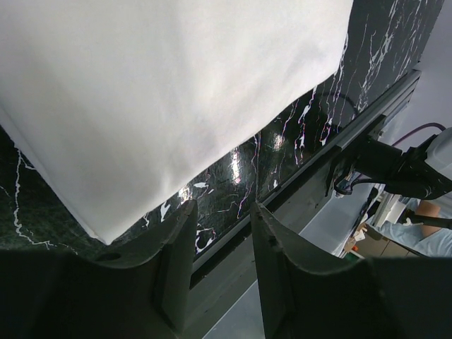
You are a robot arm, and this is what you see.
Operator: Could you estimate how far the white cloth near (126,95) is from the fingertips of the gripper? Use a full sentence.
Robot: The gap between the jaw tips and the white cloth near (126,95) is about 74 millimetres.
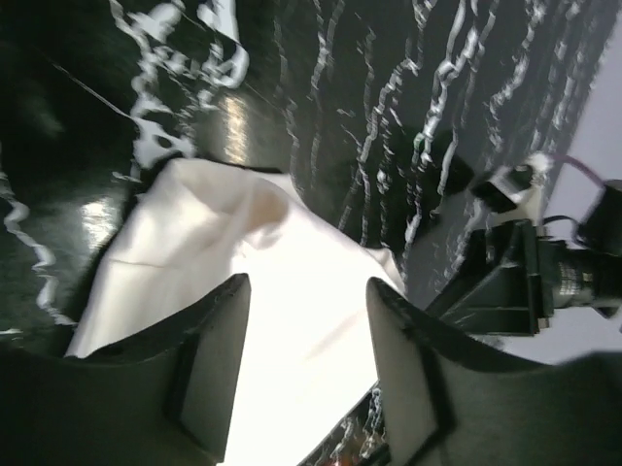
Operator: Could you estimate how far the white cloth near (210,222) is from the fingertips of the gripper? Use a full sentence.
Robot: The gap between the jaw tips and the white cloth is about 70 millimetres.
